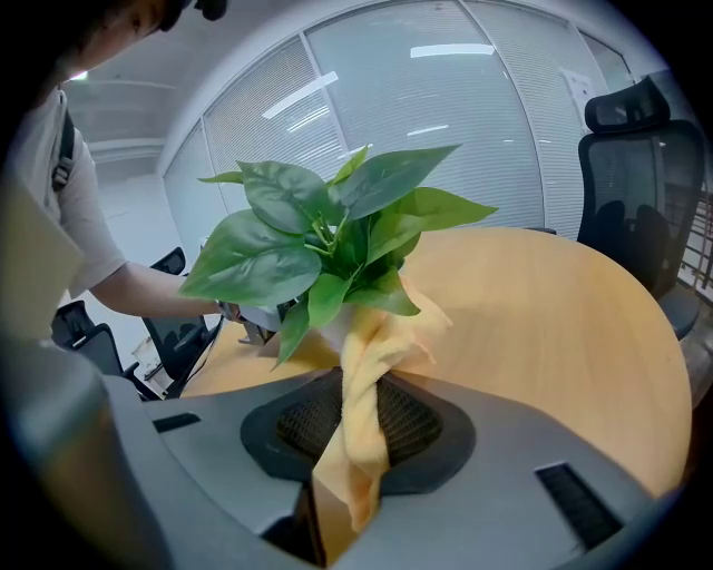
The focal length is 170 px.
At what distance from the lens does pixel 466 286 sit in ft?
0.854

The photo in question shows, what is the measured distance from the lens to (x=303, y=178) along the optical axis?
10.7 centimetres

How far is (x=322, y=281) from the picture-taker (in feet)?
0.368

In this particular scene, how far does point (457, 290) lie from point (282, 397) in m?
0.285

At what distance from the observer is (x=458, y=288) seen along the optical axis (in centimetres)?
26.4

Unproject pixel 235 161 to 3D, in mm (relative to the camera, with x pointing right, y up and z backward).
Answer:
(-951, 941, -953)

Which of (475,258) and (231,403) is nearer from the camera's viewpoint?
(231,403)

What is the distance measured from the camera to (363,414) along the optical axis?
0.093m

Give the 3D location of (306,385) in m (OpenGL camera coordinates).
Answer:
(-0.027, -0.053, -0.078)

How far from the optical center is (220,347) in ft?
1.026

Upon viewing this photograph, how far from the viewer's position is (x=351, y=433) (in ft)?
0.286

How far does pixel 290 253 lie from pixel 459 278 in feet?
0.981

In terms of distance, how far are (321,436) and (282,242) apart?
12.6cm

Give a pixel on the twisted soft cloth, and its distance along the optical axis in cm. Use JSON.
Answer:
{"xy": [362, 412], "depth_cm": 9.3}

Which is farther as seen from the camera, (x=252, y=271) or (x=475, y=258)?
(x=475, y=258)

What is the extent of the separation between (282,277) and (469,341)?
196 millimetres

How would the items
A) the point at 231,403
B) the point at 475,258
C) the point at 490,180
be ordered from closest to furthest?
the point at 231,403 → the point at 475,258 → the point at 490,180

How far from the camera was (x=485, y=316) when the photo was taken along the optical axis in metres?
0.186
